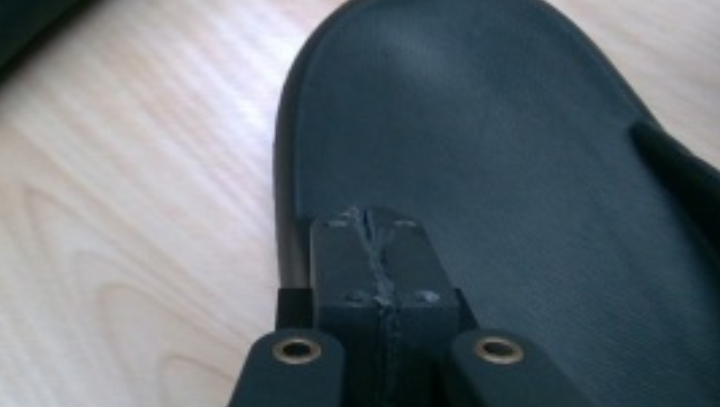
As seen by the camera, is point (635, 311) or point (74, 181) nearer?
point (635, 311)

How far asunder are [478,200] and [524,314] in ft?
0.097

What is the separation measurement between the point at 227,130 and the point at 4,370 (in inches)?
3.77

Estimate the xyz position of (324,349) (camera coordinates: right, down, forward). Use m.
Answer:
(-0.004, 0.018, 0.071)

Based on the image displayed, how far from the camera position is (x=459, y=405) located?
2.66 inches

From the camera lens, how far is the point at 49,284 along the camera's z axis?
6.60 inches

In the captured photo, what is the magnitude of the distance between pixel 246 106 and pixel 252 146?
0.049 ft

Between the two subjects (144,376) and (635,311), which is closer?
(635,311)

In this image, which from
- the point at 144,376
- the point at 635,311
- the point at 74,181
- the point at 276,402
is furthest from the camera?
the point at 74,181

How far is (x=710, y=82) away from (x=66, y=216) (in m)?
0.190

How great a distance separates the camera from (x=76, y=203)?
0.177 m

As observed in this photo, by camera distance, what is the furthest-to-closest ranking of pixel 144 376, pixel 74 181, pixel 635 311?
pixel 74 181, pixel 144 376, pixel 635 311

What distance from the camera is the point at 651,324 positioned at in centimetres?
11.8

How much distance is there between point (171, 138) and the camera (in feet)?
0.597

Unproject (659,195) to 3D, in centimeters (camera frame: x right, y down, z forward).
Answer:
(6.6, -0.2, 13.6)

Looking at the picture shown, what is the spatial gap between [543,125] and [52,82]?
0.161 m

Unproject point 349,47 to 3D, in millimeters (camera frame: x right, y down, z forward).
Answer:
(-3, -44, 168)

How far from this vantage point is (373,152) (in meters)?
0.154

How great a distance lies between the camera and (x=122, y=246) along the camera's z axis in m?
0.169

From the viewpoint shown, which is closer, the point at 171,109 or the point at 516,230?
the point at 516,230

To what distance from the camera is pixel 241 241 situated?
0.542 ft

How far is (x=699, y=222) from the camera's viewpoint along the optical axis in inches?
5.06

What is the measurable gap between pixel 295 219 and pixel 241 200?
26 mm
